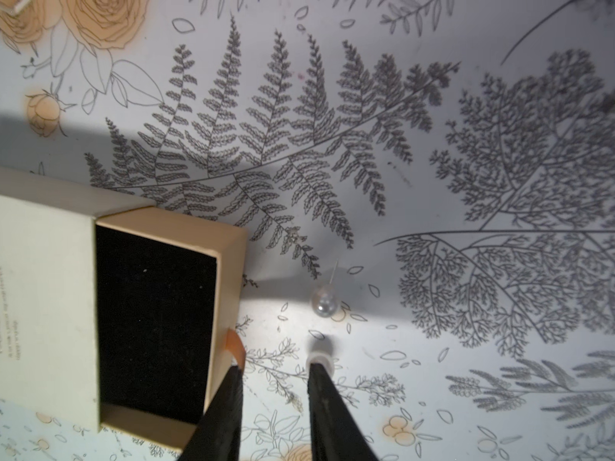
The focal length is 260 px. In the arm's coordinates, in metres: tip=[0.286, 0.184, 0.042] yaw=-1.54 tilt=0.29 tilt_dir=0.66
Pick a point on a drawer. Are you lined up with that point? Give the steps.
Drawer: at (155, 311)
Where the gripper would land: (285, 329)
Error right in the image ≈ -0.047 m
Error up in the image ≈ 0.019 m
Image right, in the arm's axes = (cos(yaw), sin(yaw)) = (cos(-1.54), sin(-1.54)) = (0.031, -1.000)
Image up, in the arm's axes = (-sin(yaw), cos(yaw)) = (1.000, 0.031)
Move = error right · image right + error up · image up = -0.047 · (0.031, -1.000) + 0.019 · (1.000, 0.031) = (0.018, 0.048) m
New position = tip + move = (0.286, 0.184) + (0.018, 0.048) = (0.304, 0.232) m
Length of the move = √(0.018² + 0.048²) = 0.051 m
Lined up (within 0.02 m)? 0.051 ≥ 0.02, so no
